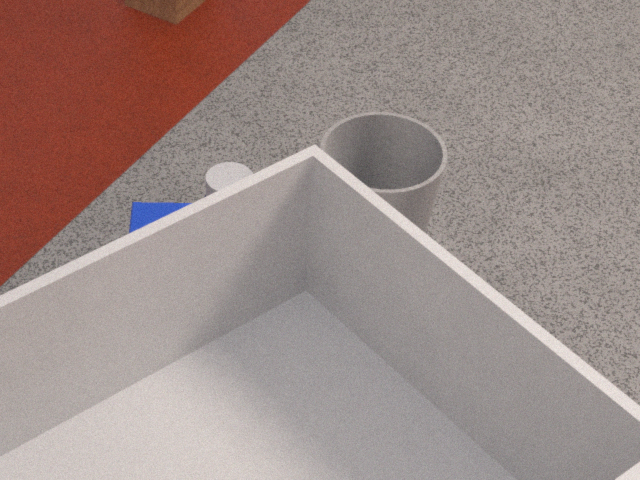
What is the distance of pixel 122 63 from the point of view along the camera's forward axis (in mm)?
2209

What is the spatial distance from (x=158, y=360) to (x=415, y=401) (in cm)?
16.3

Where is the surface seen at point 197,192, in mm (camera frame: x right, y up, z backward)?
(-89, 34, -1028)

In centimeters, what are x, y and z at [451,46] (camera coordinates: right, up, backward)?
(10.9, 16.1, -117.7)

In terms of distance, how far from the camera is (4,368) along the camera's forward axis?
0.799 meters

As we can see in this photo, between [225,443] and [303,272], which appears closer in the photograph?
[225,443]

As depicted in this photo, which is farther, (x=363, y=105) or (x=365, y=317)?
(x=363, y=105)

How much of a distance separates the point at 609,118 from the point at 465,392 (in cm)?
35.3

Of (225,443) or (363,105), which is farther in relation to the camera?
(363,105)

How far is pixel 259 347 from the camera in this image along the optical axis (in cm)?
91.4

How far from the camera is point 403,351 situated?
0.887 metres

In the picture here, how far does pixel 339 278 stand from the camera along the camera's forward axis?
0.912 metres

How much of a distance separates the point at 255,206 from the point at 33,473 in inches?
8.12

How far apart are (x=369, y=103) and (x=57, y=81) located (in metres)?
1.149

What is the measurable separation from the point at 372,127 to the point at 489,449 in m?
0.231

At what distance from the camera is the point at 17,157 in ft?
6.665

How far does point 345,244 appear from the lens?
0.889m

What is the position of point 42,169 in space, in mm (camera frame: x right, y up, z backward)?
(-394, 100, -2014)

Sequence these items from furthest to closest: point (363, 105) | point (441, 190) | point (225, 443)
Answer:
1. point (363, 105)
2. point (441, 190)
3. point (225, 443)

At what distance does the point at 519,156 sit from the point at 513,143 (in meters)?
0.016

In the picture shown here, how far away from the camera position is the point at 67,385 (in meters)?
0.845

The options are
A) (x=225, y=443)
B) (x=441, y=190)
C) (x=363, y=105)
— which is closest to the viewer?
(x=225, y=443)

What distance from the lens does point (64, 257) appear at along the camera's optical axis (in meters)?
0.972
